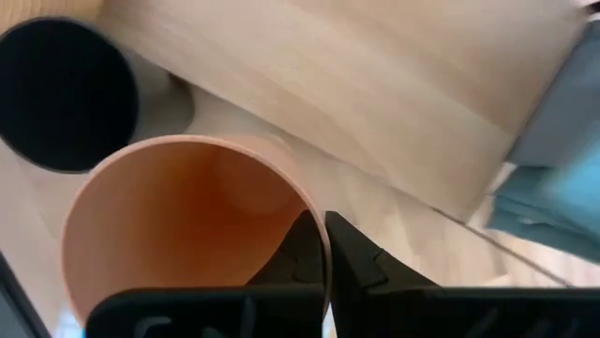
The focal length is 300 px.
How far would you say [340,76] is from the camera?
0.792 ft

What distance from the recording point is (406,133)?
254 millimetres

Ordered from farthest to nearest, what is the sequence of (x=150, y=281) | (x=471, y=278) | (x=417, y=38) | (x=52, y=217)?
(x=471, y=278)
(x=52, y=217)
(x=417, y=38)
(x=150, y=281)

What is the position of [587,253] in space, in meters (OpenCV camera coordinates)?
(0.164, 0.046, 0.169)

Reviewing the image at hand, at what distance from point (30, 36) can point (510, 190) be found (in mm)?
331

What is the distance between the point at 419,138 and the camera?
0.256 m

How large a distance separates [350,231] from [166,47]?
21.2 centimetres

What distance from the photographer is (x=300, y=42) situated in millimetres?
235

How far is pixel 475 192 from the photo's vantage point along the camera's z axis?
0.270m

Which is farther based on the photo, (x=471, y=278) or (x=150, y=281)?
(x=471, y=278)

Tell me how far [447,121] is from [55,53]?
0.886ft

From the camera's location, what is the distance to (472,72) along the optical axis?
250 millimetres

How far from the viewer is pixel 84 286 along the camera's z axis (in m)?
0.087

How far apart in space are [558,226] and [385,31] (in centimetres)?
18.1

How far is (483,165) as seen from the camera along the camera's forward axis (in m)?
0.265

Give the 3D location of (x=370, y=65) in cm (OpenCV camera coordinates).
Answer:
(5.9, -8.5, 24.2)

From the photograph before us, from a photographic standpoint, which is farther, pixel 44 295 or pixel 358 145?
pixel 44 295
